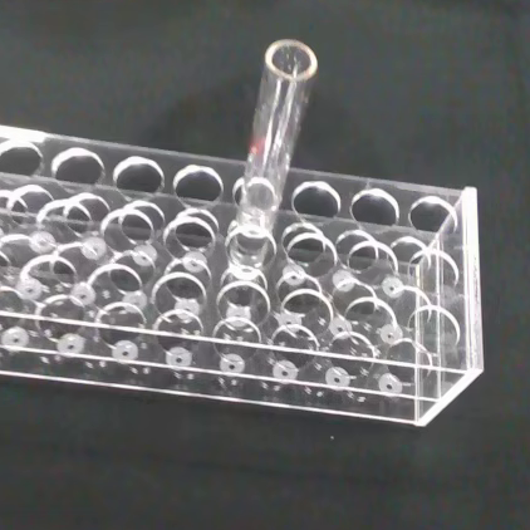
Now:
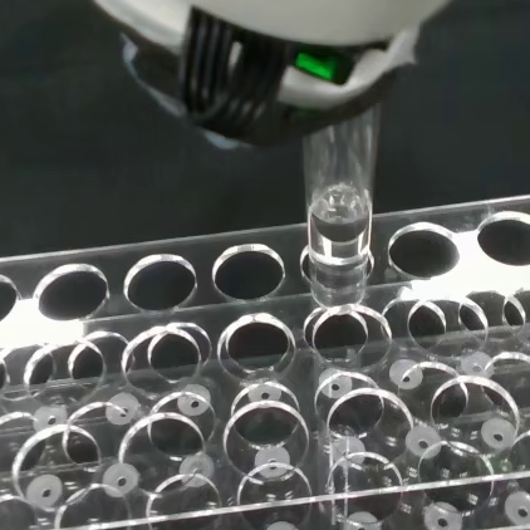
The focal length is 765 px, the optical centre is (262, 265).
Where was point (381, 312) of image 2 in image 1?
[280, 234]
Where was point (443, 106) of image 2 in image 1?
[395, 75]
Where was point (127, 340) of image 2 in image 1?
[108, 208]
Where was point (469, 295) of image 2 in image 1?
[342, 236]
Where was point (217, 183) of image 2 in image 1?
[203, 95]
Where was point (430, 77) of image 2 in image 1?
[393, 47]
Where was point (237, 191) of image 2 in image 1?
[217, 106]
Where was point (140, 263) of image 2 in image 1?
[128, 160]
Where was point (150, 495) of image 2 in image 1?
[100, 310]
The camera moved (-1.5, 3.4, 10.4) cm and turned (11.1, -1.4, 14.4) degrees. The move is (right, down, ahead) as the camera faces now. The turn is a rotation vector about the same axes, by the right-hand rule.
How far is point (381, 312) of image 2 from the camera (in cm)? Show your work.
Same point in image 1: (280, 234)
Lens distortion: small
With the camera's turn undone = (280, 234) rotated by (-11.1, 1.4, -14.4) degrees = (309, 376)
Shift in x = 309 - 381 = -72 px
Pixels from centre = 309 - 262 = 47 px
Depth = (focal length * move right - pixels from centre * move ahead) / shift = (765 * (-1.5) - 47 * 10.4) / (-72) = (-1147.5 - 488.8) / (-72) = -1636.3 / (-72) = 22.7 cm
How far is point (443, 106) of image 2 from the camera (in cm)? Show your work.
Same point in image 1: (395, 75)
Lens distortion: small
With the camera's turn undone = (395, 75) rotated by (-11.1, 1.4, -14.4) degrees = (378, 197)
Shift in y = 197 - 106 = 91 px
Pixels from centre = 197 - 265 = -68 px
Depth = (focal length * move down - pixels from centre * move ahead) / shift = (765 * 3.4 - (-68) * 10.4) / 91 = (2601 - (-707.2)) / 91 = 3308.2 / 91 = 36.4 cm
